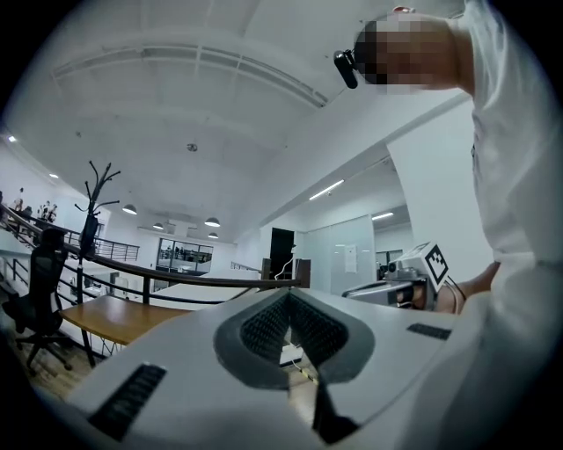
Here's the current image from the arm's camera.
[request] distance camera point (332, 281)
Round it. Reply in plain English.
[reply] I'd say 3.4m.
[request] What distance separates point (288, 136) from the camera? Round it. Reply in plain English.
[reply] The camera is 2.5m from point (288, 136).
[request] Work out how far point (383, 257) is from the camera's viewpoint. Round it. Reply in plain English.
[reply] 5.3m, roughly.
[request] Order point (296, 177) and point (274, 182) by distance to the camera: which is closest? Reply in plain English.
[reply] Point (296, 177) is in front.
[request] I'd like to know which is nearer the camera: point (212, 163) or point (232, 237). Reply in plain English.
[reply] The closer one is point (212, 163).
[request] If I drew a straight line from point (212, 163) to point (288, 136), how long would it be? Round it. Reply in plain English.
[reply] I'd say 2.2m.
